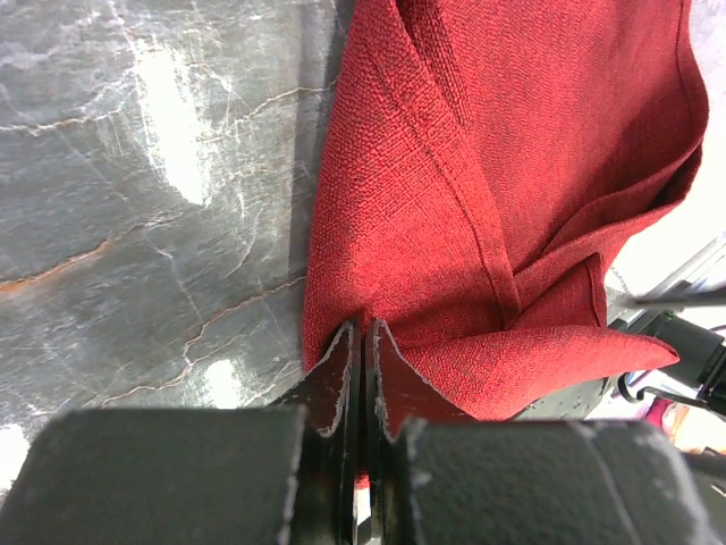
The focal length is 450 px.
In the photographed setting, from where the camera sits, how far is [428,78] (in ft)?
0.39

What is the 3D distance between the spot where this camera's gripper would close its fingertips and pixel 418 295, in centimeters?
3.0

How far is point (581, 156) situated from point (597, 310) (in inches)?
3.42

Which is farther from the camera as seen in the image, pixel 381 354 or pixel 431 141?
pixel 431 141

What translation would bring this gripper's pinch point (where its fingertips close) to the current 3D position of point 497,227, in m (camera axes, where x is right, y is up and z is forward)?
(0.053, 0.037, 0.028)

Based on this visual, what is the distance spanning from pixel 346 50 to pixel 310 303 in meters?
0.07

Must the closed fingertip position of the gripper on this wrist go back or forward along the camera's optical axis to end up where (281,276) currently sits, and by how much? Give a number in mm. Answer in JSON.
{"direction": "back", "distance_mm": 22}

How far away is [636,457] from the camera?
3.2 centimetres

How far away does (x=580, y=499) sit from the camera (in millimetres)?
30

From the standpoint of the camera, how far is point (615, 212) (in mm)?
246

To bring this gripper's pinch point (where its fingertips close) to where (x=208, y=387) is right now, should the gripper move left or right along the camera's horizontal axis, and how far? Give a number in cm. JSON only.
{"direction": "left", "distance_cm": 4.4}

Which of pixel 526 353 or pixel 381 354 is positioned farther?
pixel 526 353

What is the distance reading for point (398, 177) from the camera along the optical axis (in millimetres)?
130

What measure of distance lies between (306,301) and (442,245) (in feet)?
0.19

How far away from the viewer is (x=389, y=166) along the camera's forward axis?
12.6 cm

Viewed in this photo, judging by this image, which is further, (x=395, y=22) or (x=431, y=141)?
(x=431, y=141)

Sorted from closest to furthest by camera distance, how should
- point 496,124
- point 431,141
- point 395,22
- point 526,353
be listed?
1. point 395,22
2. point 431,141
3. point 496,124
4. point 526,353

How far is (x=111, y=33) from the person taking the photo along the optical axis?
0.08 m

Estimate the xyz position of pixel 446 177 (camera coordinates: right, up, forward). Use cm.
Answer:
(2.5, 3.1, 14.5)

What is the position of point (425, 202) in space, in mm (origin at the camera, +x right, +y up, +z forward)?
(18, 23, 145)

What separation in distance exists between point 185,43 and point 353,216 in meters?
0.06

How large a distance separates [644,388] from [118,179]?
0.53 m

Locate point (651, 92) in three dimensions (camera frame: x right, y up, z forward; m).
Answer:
(0.145, 0.093, 0.225)

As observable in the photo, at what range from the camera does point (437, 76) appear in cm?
12.5

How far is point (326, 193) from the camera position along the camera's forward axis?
0.12m

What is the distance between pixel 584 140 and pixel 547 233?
1.82 inches

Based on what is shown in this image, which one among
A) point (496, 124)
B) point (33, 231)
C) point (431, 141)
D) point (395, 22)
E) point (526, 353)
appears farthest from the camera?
point (526, 353)
